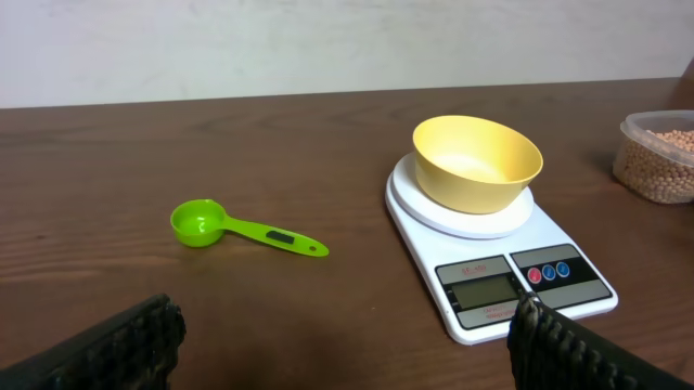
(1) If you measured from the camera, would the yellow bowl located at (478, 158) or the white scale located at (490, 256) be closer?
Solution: white scale
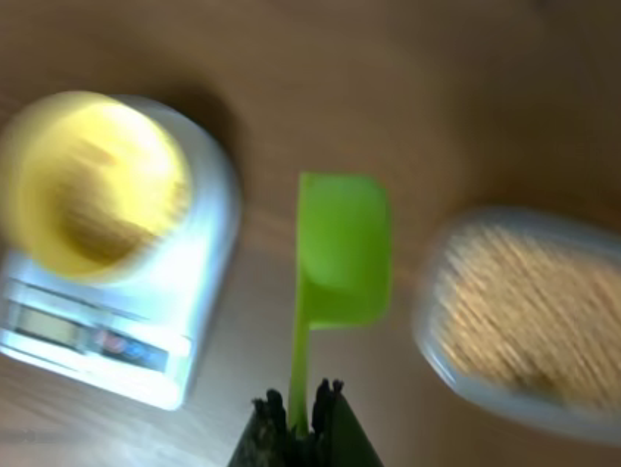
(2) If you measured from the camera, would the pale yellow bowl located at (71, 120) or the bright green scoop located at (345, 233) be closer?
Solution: bright green scoop
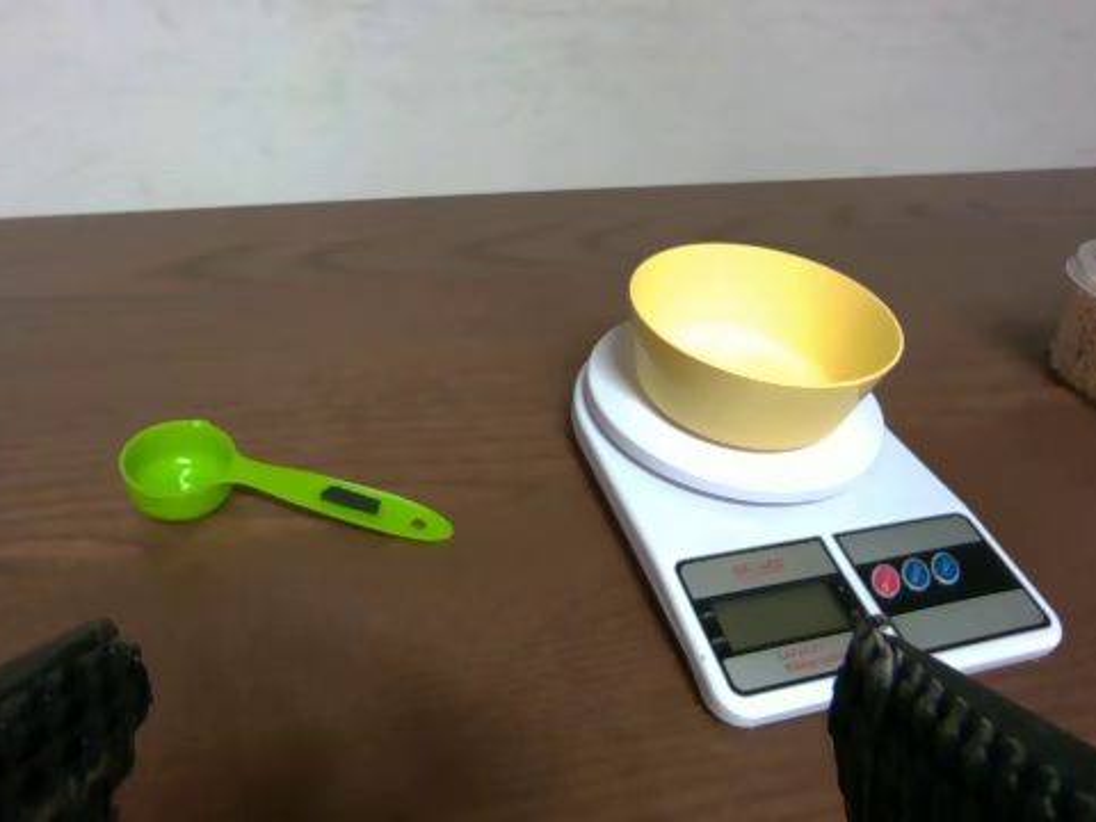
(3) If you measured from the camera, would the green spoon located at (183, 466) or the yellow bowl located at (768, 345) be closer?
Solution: green spoon
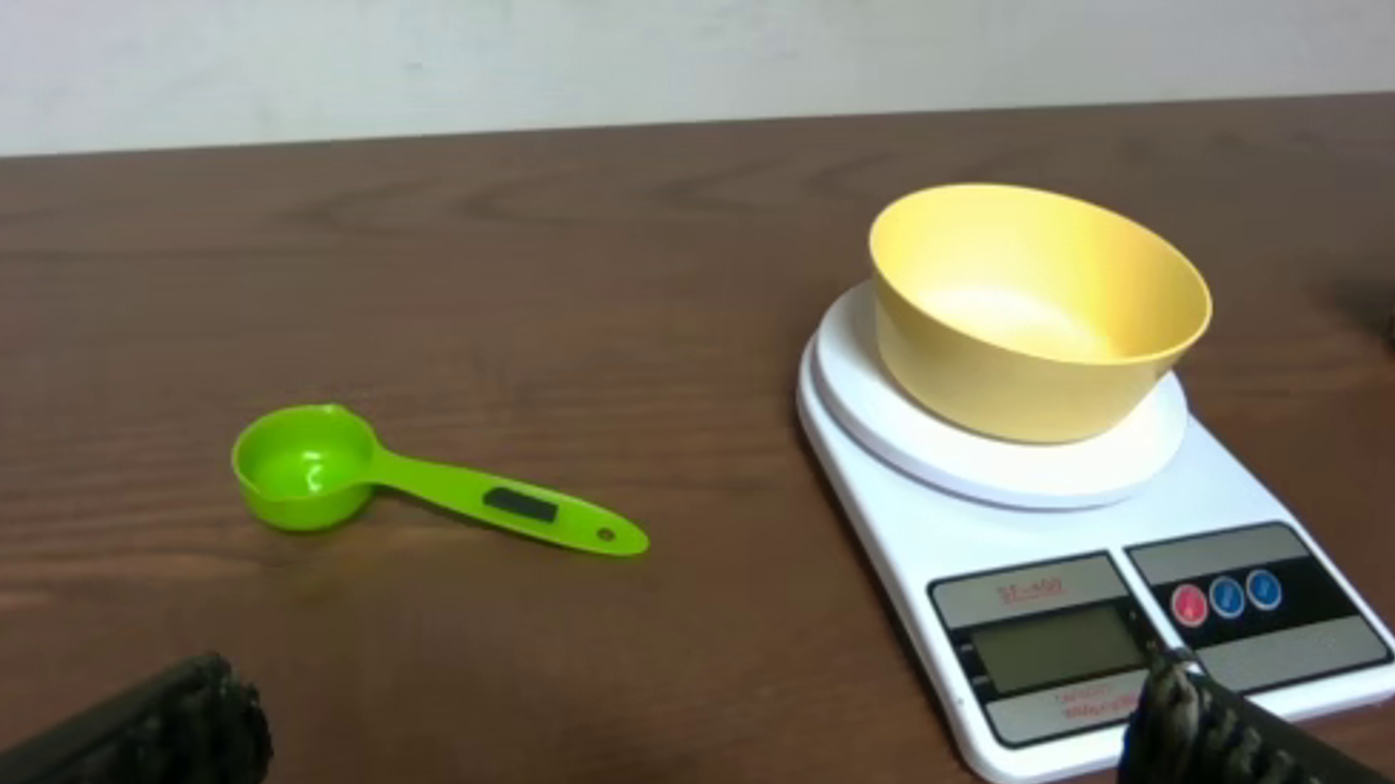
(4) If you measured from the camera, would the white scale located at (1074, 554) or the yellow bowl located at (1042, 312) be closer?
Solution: white scale
